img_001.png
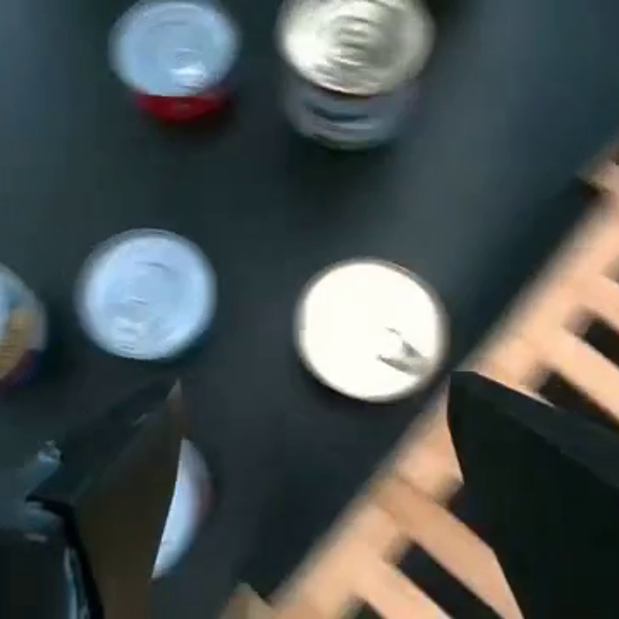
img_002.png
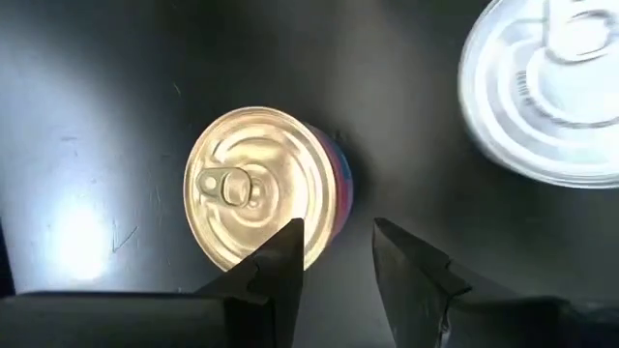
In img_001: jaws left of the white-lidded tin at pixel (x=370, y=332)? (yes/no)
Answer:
yes
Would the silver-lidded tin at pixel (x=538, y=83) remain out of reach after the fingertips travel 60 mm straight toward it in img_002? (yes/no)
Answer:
yes
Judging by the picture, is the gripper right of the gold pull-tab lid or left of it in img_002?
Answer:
right
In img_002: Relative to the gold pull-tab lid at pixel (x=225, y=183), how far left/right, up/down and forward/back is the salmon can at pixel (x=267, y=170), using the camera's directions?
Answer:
right: 22 mm, up: 6 mm, back: 8 mm
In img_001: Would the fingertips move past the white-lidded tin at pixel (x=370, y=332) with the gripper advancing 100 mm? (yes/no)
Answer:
no
